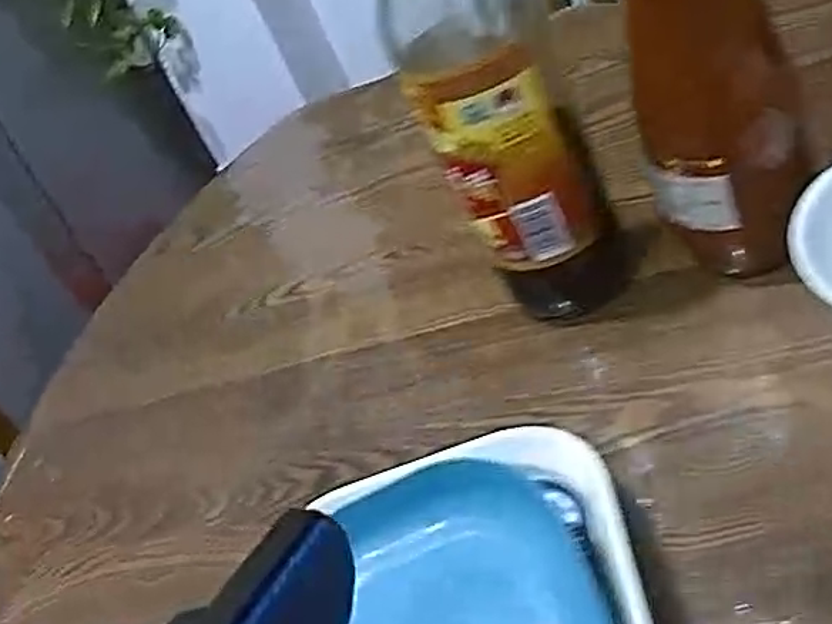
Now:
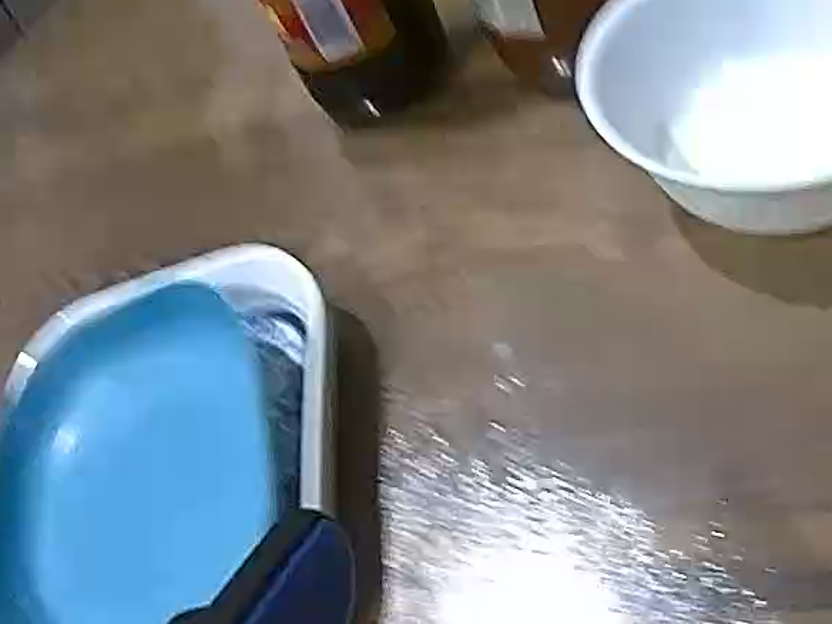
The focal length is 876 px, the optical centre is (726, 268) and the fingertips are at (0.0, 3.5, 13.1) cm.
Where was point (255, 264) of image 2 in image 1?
[518, 441]
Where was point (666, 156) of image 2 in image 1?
out of view
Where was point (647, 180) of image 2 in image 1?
out of view
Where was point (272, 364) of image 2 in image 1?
[561, 526]
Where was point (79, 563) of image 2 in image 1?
out of view
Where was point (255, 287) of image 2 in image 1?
[522, 462]
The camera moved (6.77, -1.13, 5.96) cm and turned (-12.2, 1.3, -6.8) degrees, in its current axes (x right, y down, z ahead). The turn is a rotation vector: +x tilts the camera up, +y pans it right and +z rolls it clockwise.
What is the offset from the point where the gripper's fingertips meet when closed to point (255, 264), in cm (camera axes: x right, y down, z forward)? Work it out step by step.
Same point in image 1: (518, 441)
Lens distortion: too large to triangulate
Estimated depth ~ 26.0 cm
Right of the camera ~ -15.6 cm
Down from the camera ~ -0.1 cm
From the fingertips = (right, down, depth) - fingertips = (-15.6, -0.1, 26.0) - (0.0, 3.5, 13.1) = (-15.6, -3.6, 12.9) cm
Would closing now pinch that exact spot? no
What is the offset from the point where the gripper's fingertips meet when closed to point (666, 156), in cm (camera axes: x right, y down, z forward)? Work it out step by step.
Same point in image 1: out of view, so can't triangulate
Estimated depth ~ 28.9 cm
Right of the camera = (x - centre x) * depth / focal length = (666 - 726) * 28.9 / 876 = -2.0 cm
Down from the camera = (y - centre y) * depth / focal length = (156 - 268) * 28.9 / 876 = -3.7 cm
From the fingertips = (right, down, depth) - fingertips = (-2.0, -3.7, 28.9) - (0.0, 3.5, 13.1) = (-2.0, -7.2, 15.8) cm
Would closing now pinch that exact spot? no
